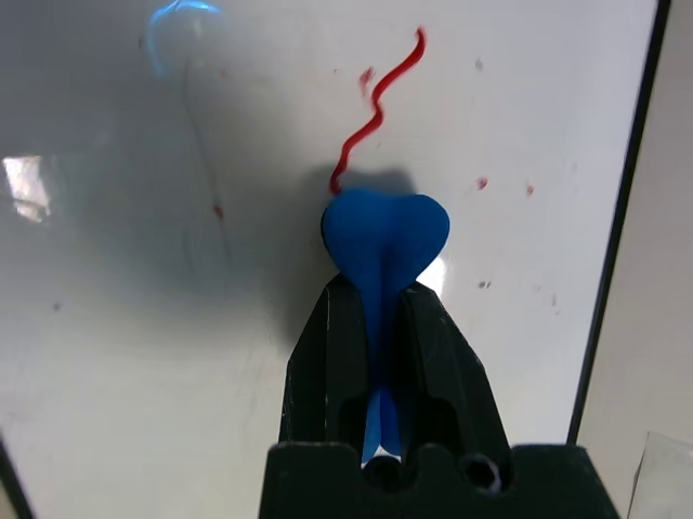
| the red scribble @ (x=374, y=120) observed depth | 11.3 cm |
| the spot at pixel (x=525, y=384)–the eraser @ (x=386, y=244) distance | 9.0 cm |
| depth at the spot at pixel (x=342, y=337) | 9.2 cm |
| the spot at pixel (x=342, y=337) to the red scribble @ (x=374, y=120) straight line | 5.9 cm |
